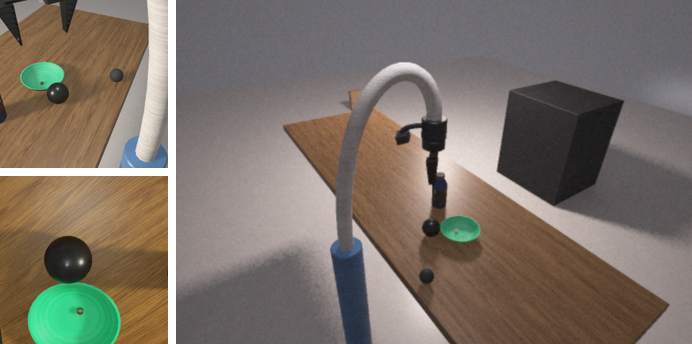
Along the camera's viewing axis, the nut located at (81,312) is 33.5 centimetres out.
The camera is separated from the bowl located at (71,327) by 34.6 centimetres.
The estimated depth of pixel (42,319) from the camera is 33.5 centimetres.
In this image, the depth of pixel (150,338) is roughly 35.6 centimetres.
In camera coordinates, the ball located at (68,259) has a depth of 26.4 centimetres.
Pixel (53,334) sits 34.5 centimetres from the camera.
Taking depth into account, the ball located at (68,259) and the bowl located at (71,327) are 12.7 centimetres apart.
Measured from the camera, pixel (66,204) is 30.2 centimetres away.
